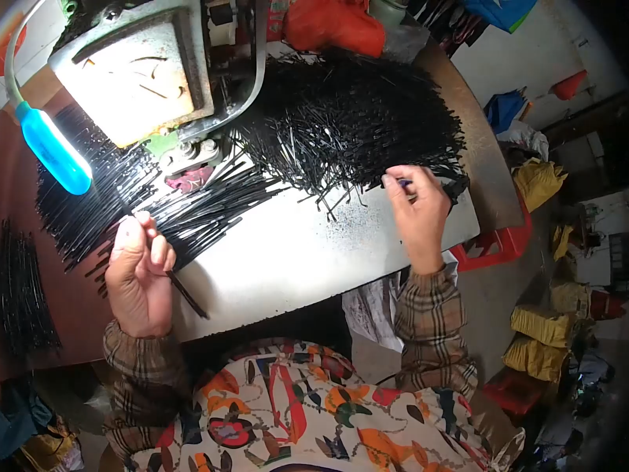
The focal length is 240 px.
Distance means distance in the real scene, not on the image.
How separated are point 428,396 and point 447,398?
1.10 inches

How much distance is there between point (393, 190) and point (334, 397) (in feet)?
0.867

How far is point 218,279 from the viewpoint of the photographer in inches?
11.32

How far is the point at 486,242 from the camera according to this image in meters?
1.348

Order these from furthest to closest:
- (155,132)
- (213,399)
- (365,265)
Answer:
(365,265), (213,399), (155,132)

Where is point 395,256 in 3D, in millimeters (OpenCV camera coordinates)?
(123, 29, 352)

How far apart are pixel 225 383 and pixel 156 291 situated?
0.577 feet

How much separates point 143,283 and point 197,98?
186 mm

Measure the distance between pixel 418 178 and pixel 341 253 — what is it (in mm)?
146

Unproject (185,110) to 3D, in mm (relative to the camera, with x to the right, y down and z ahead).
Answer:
(-94, -97, 145)

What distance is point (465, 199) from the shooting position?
1.385 feet

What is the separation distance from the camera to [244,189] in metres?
0.309

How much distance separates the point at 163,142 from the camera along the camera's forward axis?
273mm

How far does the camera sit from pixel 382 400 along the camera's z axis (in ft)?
0.755

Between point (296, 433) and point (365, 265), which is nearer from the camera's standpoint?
point (296, 433)

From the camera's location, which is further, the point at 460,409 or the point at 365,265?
the point at 365,265

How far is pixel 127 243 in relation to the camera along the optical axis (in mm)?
176

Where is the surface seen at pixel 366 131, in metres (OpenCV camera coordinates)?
(0.078, -0.155, 0.328)

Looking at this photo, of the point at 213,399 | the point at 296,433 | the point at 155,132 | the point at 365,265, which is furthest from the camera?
the point at 365,265

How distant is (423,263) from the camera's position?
0.275 meters

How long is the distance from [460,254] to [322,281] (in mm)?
1199

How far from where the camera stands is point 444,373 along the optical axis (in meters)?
0.241

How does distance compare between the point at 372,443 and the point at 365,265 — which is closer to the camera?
the point at 372,443
